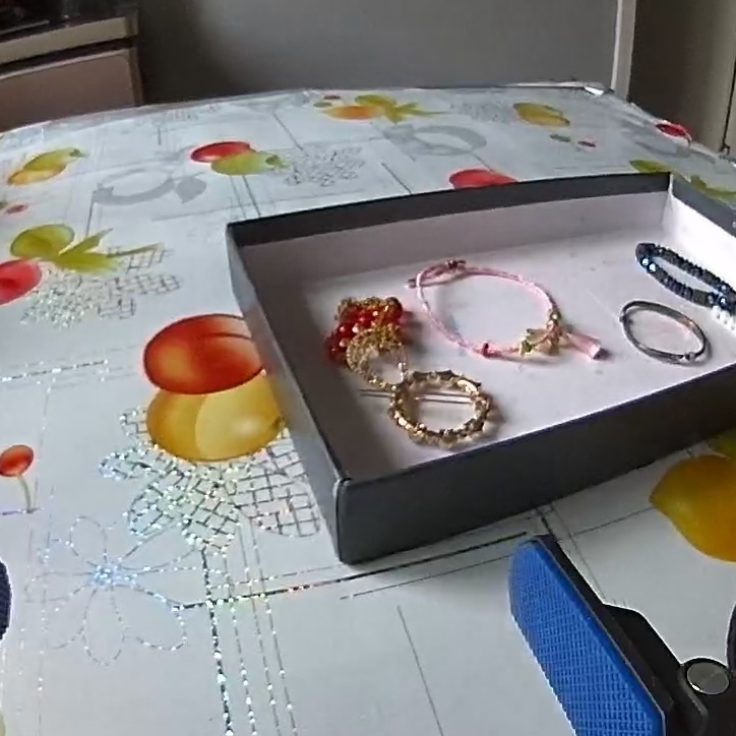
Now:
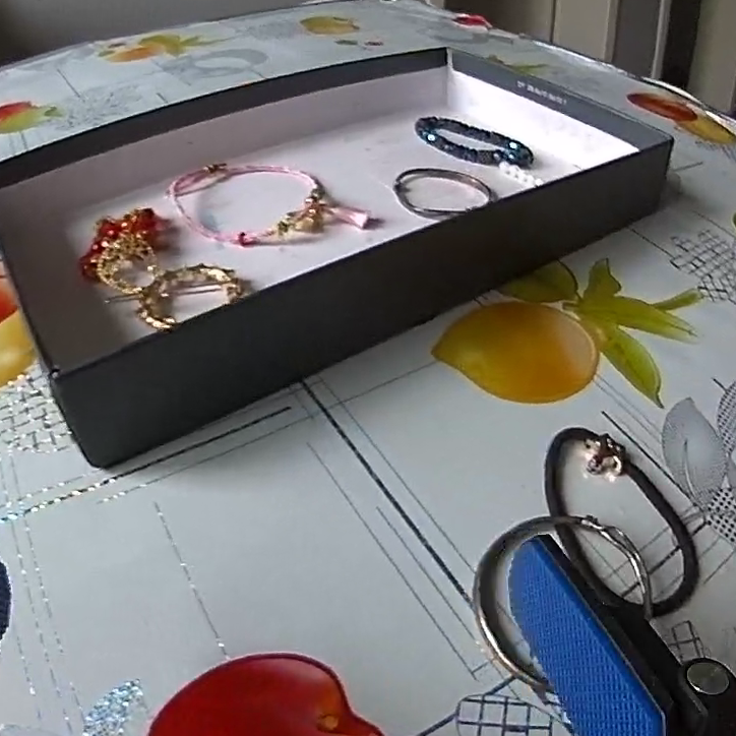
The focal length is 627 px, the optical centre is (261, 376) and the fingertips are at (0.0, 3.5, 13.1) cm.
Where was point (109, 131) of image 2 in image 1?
[358, 210]
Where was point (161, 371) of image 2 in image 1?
[438, 493]
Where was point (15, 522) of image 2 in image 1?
[257, 602]
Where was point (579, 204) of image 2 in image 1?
out of view
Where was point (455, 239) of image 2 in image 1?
[686, 397]
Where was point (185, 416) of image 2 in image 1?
[437, 528]
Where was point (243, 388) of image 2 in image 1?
[490, 510]
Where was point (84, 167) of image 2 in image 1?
[331, 240]
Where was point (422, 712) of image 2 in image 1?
out of view
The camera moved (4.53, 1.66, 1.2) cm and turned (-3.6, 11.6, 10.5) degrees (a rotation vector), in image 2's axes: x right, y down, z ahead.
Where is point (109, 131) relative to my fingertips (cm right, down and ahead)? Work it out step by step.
Match in image 1: (358, 210)
Lens distortion: too large to triangulate
Estimated depth ≈ 28.4 cm
Right of the camera ≈ -7.5 cm
Down from the camera ≈ -12.0 cm
From the fingertips = (right, down, depth) - fingertips = (-7.5, -12.0, 28.4) - (0.0, 3.5, 13.1) = (-7.5, -15.5, 15.3) cm
Between the fingers? no
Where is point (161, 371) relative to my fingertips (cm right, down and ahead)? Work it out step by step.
Match in image 1: (438, 493)
Lens distortion: small
Without the rotation = (438, 493) rotated by (3.6, -11.6, -10.5) degrees = (320, 428)
Disparity in x = 320 - 161 = 159 px
Pixels from centre = 320 - 261 = 59 px
Depth = (focal length · move right - pixels from centre · move ahead) / disparity = (627 · 4.53 - 59 · 1.2) / 159 = (2840.31 - 70.8) / 159 = 2769.51 / 159 = 17.4 cm
Right of the camera = (x - centre x) · depth / focal length = (161 - 261) · 17.4 / 627 = -2.8 cm
Down from the camera = (y - centre y) · depth / focal length = (371 - 376) · 17.4 / 627 = -0.1 cm
From the fingertips = (right, down, depth) - fingertips = (-2.8, -0.1, 17.4) - (0.0, 3.5, 13.1) = (-2.8, -3.6, 4.3) cm
Between the fingers? no
